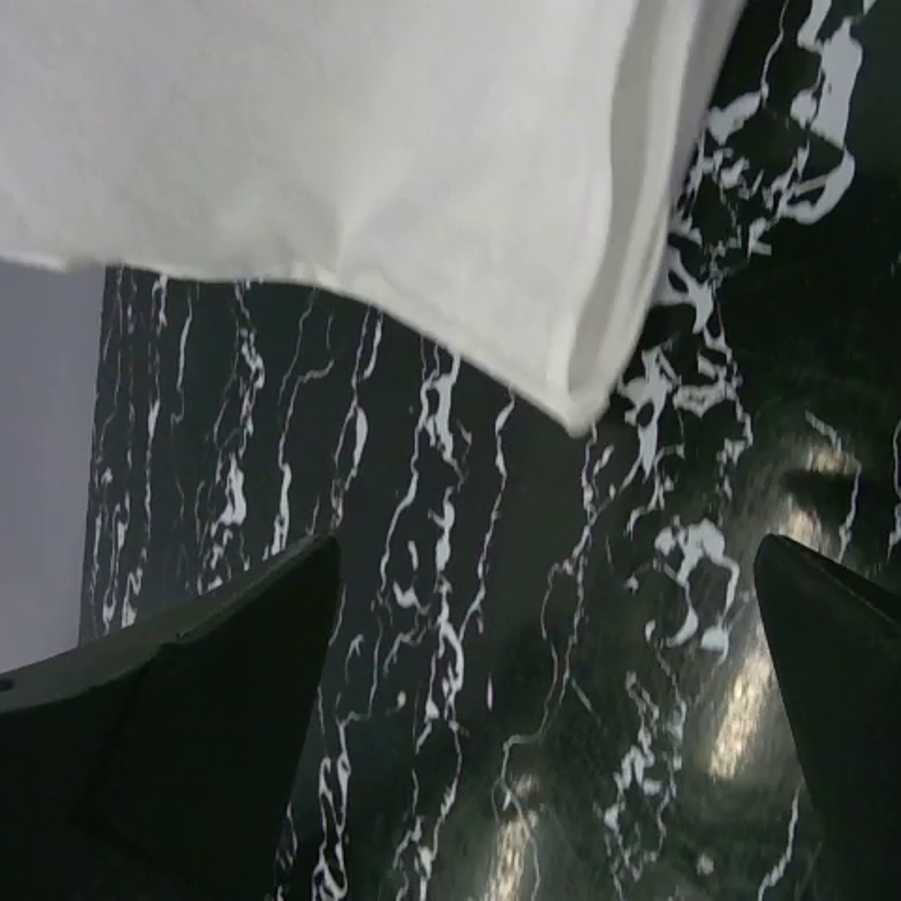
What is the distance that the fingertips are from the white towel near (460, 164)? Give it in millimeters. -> 182 millimeters
